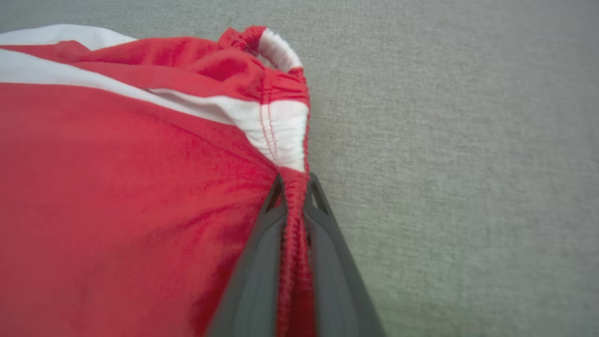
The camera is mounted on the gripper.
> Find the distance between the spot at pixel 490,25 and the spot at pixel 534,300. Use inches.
Best guess: 6.2 in.
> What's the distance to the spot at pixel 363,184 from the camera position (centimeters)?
Its depth is about 10.6 cm.
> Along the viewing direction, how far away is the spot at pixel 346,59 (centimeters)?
13.1 cm, roughly.
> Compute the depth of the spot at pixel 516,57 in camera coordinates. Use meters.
Roughly 0.130 m.
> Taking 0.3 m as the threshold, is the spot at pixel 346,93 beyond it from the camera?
no
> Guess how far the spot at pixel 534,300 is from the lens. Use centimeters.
The spot at pixel 534,300 sits about 8.8 cm away.
